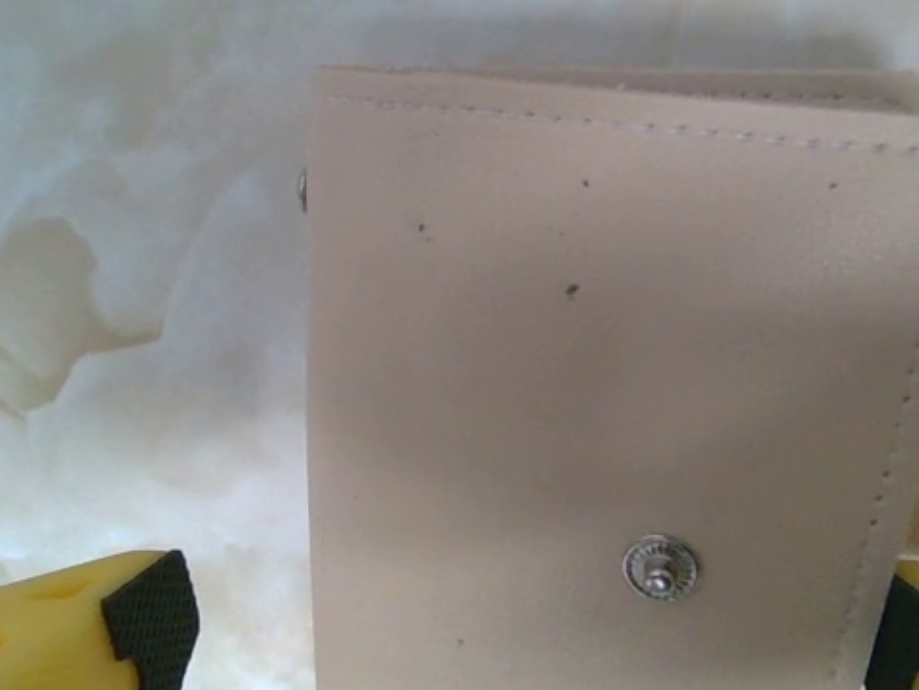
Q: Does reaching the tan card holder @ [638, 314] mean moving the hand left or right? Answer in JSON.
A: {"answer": "right"}
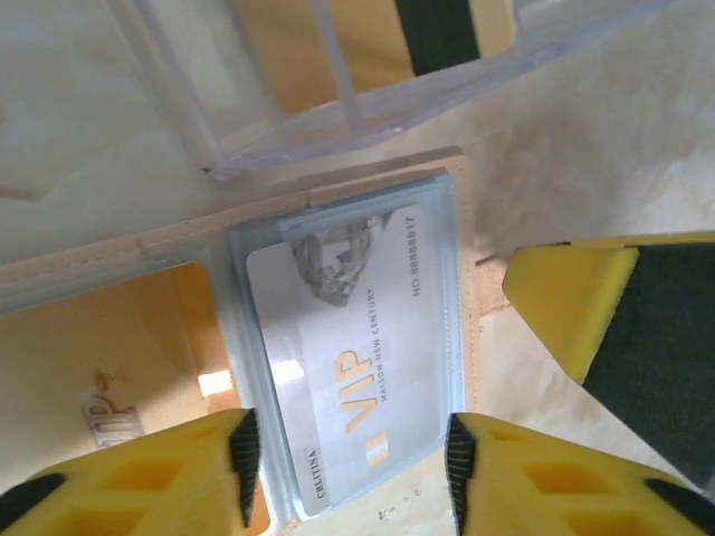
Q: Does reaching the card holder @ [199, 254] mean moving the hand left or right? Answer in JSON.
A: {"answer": "left"}
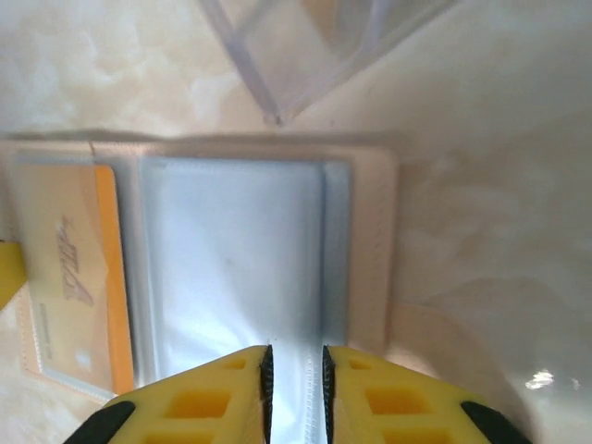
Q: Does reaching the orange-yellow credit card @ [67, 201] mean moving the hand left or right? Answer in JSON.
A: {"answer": "left"}
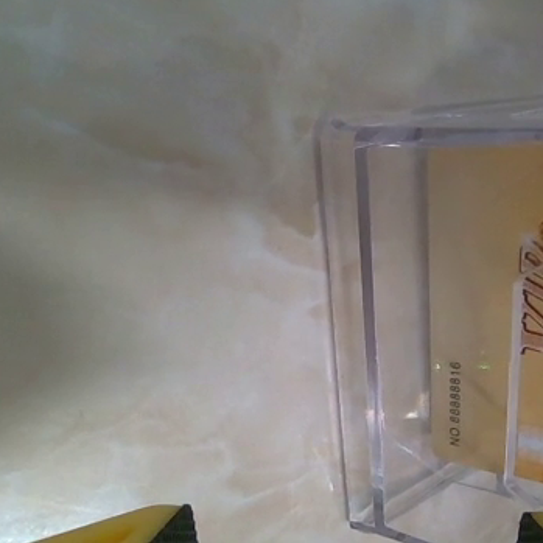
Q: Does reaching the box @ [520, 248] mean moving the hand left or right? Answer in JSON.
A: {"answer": "right"}
